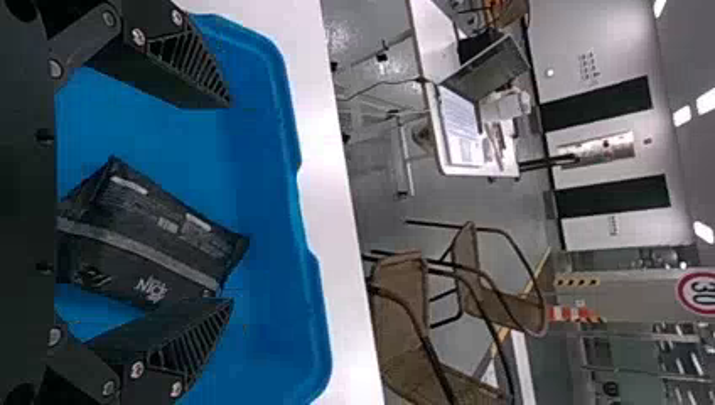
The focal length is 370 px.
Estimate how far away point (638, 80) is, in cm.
644.1
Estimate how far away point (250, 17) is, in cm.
42.5
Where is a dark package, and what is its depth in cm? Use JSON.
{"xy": [147, 253], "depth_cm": 25.6}
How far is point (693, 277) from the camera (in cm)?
353.5
